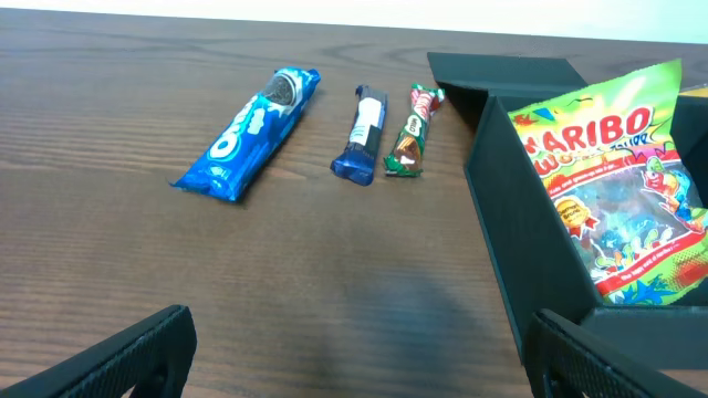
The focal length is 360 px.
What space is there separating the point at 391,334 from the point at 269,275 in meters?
0.09

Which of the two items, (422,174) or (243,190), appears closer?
(243,190)

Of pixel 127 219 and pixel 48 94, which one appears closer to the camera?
pixel 127 219

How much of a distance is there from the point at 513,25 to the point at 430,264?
491 mm

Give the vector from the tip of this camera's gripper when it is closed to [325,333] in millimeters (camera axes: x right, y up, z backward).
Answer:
(-18, -50, -130)

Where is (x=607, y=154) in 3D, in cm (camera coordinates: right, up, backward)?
(19.3, 3.5, -27.3)

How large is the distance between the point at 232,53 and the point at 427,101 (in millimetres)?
276

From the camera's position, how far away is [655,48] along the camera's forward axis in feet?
1.82

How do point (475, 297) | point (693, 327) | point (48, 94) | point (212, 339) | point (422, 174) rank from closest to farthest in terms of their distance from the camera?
1. point (693, 327)
2. point (212, 339)
3. point (475, 297)
4. point (422, 174)
5. point (48, 94)

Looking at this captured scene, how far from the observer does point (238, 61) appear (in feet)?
1.51

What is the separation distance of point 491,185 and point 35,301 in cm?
32.5

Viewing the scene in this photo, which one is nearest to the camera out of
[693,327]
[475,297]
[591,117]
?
[693,327]

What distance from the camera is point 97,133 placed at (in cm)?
34.8

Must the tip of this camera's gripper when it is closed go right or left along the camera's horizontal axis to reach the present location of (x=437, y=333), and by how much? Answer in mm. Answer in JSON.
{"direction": "right", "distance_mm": 53}

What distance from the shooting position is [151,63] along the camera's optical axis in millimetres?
447

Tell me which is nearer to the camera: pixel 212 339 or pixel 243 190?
pixel 212 339

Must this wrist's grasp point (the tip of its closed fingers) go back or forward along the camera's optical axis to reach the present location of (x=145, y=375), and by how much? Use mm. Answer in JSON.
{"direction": "back", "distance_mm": 20}

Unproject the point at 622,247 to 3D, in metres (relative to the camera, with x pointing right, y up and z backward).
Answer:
(0.184, -0.033, -0.247)

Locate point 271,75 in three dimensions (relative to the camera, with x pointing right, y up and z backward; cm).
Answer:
(-10.4, 15.3, -44.0)

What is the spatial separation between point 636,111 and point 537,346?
0.874 feet

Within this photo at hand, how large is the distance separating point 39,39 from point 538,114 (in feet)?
2.03

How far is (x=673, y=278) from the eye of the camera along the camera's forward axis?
24.0cm

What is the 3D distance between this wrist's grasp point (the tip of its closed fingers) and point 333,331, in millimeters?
141

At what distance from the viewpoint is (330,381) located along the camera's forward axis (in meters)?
0.21

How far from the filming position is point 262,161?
306 millimetres

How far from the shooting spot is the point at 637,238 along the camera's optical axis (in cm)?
25.1

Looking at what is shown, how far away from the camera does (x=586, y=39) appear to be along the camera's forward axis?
0.57m
